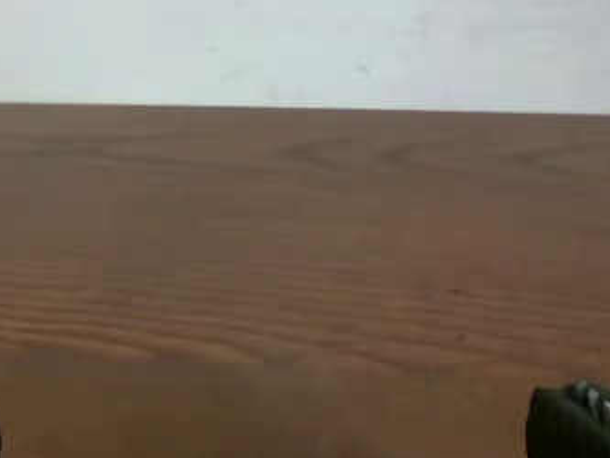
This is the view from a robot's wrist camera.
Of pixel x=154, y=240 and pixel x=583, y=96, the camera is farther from pixel x=583, y=96.
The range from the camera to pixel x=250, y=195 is 48.8 cm.
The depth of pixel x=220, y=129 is 59.8 cm.
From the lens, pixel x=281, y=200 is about 48.2 cm away.
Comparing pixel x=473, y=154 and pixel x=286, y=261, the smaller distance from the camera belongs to pixel x=286, y=261.
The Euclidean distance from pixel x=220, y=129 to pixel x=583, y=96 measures 36.6 cm.
